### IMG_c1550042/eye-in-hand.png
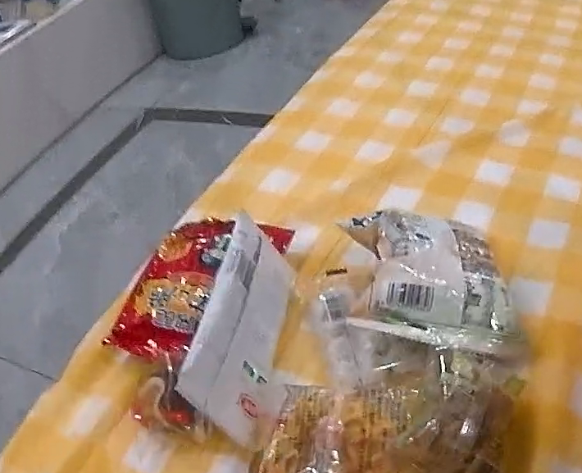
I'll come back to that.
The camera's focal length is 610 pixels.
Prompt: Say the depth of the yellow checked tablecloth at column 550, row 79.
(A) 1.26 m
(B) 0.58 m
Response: (B)

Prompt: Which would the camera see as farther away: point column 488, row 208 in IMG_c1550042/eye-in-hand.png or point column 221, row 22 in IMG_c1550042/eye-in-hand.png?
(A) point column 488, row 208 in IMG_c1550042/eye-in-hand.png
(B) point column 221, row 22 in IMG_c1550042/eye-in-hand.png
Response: (B)

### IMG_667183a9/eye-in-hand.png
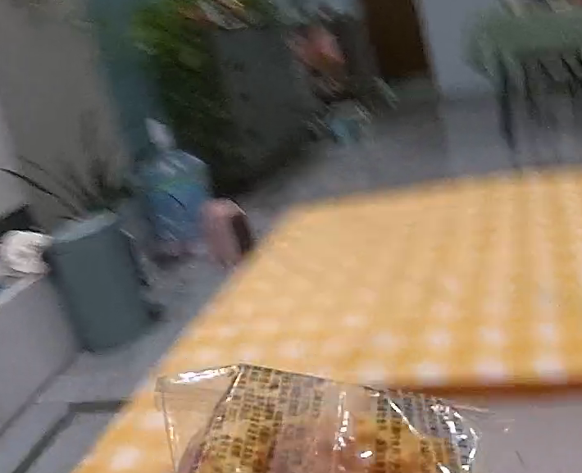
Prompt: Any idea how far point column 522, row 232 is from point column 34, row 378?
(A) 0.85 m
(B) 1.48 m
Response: (B)

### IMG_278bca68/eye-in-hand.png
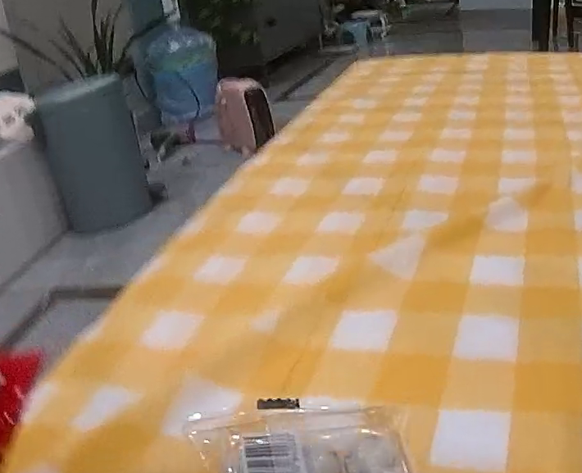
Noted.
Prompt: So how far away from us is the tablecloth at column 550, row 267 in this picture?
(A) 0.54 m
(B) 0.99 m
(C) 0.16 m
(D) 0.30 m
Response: (D)

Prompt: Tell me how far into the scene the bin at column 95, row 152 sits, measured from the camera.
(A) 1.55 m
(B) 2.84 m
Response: (A)

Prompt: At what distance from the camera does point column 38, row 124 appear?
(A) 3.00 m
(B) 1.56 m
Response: (B)

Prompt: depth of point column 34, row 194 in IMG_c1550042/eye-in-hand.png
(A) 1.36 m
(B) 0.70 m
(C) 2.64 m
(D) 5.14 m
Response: (A)

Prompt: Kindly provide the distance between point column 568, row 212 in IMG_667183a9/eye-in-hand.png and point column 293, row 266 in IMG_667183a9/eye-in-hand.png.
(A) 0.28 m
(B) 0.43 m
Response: (B)

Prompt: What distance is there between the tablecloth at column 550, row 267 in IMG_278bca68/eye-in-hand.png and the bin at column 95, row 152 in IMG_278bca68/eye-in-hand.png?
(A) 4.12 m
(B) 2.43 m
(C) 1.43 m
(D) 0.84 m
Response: (C)

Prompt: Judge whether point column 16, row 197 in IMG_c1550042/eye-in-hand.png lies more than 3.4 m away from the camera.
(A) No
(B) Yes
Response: (A)

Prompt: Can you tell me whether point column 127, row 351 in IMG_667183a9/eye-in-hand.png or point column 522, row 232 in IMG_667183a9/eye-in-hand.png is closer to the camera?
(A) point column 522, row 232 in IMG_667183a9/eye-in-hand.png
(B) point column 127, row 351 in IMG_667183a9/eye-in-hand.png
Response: (A)

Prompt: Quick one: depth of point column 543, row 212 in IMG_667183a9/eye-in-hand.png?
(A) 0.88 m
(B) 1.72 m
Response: (A)

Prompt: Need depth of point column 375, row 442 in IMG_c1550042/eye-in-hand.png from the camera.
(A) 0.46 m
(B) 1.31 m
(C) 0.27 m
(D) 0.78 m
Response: (C)

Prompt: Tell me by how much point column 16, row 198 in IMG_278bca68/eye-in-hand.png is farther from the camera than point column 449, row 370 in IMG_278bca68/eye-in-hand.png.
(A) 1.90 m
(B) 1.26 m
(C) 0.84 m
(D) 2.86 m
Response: (B)

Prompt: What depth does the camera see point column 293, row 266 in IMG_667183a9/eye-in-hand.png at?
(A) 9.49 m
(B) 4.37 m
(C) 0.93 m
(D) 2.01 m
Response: (C)

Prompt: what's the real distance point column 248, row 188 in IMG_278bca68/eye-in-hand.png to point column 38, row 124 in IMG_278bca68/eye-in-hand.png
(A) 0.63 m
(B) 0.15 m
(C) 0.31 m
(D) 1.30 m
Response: (D)

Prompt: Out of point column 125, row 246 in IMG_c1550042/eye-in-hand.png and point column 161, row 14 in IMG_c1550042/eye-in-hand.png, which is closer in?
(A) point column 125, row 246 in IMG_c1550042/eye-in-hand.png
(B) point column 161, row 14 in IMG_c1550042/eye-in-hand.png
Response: (A)

